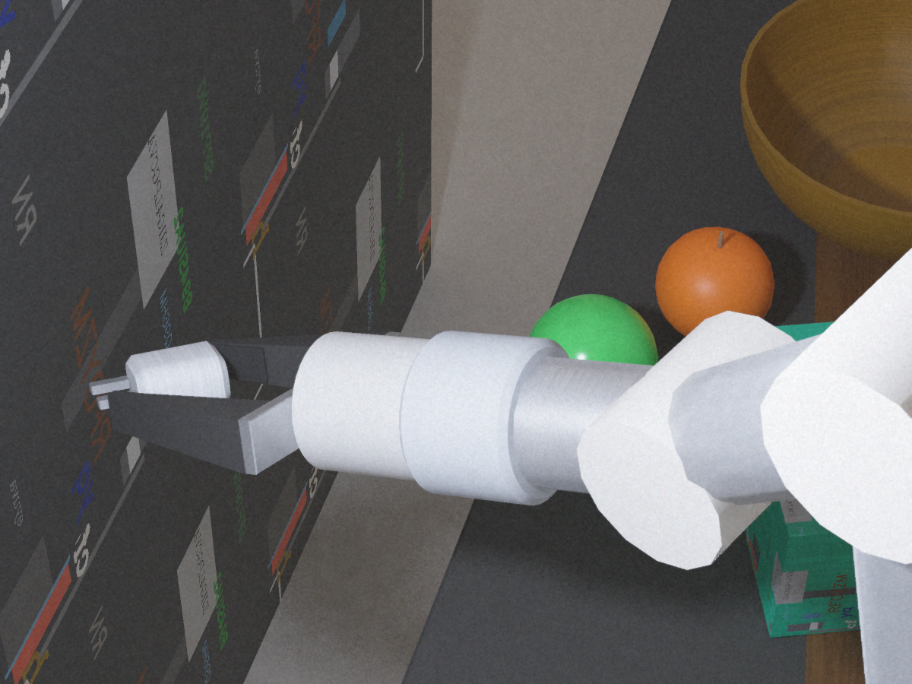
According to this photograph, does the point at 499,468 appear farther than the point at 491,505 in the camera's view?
No

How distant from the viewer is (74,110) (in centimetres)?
122.7

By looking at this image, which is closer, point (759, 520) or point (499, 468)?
point (499, 468)

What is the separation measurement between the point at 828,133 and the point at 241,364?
433 millimetres

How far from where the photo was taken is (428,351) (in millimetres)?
940

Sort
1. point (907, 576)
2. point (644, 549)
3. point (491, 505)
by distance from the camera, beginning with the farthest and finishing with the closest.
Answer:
1. point (491, 505)
2. point (644, 549)
3. point (907, 576)

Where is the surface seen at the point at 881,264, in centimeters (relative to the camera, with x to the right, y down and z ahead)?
(22.9, -4.2, 128.0)

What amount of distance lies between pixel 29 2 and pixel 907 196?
0.490 metres

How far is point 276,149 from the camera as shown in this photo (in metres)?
1.592

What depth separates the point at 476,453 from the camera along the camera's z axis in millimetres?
918

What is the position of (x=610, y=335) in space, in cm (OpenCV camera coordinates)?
(7.5, -0.3, 115.7)

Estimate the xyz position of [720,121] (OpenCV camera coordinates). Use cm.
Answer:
(15.0, -12.5, 135.5)

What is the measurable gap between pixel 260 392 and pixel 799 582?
681 mm

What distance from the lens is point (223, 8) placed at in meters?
1.419

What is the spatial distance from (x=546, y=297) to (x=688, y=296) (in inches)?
36.00

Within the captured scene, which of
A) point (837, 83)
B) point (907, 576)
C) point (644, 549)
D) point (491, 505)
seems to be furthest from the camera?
point (837, 83)

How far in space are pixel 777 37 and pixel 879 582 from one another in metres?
0.634

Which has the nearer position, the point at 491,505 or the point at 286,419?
the point at 286,419

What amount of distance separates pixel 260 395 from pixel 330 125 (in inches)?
7.88

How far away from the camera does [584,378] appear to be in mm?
910

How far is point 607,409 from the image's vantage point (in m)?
0.889

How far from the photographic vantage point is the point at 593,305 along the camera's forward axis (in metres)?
1.168

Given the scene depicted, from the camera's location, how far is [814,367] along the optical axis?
0.662 m
